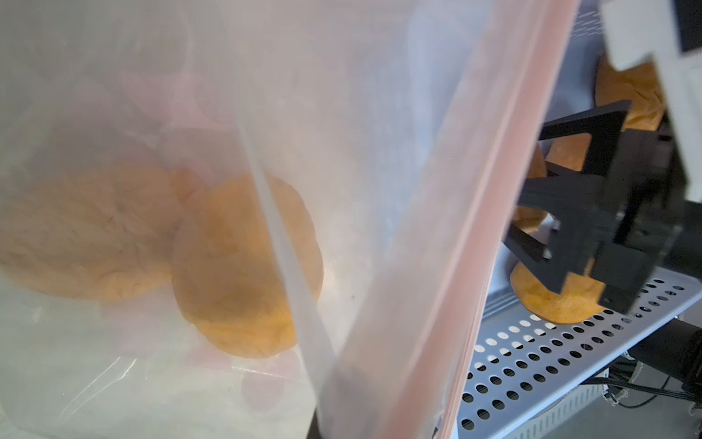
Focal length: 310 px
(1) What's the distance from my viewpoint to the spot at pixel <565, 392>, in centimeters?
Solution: 25.1 cm
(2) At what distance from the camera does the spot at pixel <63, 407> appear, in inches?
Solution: 6.7 in
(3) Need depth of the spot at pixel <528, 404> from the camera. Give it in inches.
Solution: 9.5 in
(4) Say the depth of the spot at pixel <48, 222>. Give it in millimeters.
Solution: 145 mm
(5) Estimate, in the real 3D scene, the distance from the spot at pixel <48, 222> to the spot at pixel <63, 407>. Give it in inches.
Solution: 4.1 in
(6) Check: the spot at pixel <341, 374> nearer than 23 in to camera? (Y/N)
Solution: Y
